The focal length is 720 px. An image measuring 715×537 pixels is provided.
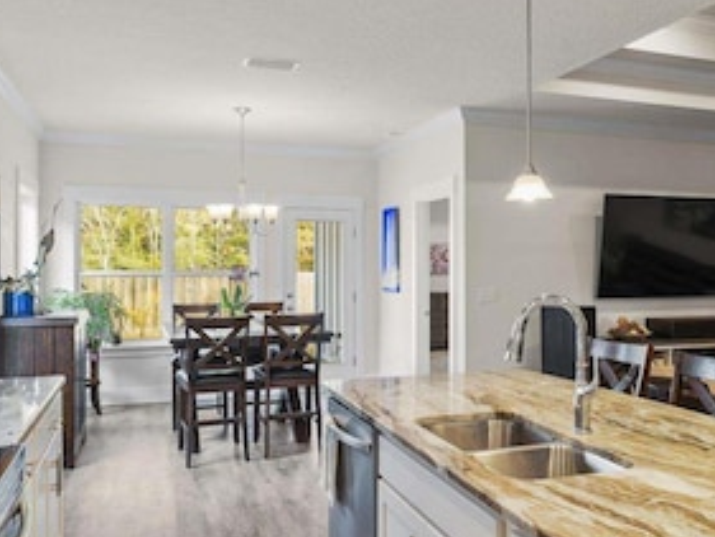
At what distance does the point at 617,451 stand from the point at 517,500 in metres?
0.48

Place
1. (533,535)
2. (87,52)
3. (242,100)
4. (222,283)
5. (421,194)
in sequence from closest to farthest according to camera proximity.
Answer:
(533,535) < (87,52) < (242,100) < (421,194) < (222,283)

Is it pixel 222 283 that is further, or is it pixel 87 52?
pixel 222 283

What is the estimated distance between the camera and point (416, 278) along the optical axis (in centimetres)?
654

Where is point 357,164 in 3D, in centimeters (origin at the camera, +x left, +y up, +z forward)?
(-3, 112, 763)

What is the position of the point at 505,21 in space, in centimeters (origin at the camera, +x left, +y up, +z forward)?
(-74, 123, 346)

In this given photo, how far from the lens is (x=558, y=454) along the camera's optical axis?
210 centimetres

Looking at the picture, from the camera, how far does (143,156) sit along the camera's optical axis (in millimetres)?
7099

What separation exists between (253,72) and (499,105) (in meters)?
1.90

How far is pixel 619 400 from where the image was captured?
259 centimetres

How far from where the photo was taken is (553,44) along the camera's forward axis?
12.4 feet

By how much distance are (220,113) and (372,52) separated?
6.91 feet

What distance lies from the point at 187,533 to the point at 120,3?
8.64 feet

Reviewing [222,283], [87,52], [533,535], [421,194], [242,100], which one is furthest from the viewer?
[222,283]

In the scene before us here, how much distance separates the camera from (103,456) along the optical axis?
17.5 feet

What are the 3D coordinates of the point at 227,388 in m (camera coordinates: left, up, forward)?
(0.90, -0.83, 5.23)

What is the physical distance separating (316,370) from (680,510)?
4203 mm

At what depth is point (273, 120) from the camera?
608cm

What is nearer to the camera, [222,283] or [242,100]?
[242,100]

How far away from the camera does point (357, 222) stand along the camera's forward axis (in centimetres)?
762

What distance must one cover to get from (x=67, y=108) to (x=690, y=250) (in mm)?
5176

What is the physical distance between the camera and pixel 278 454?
17.4ft
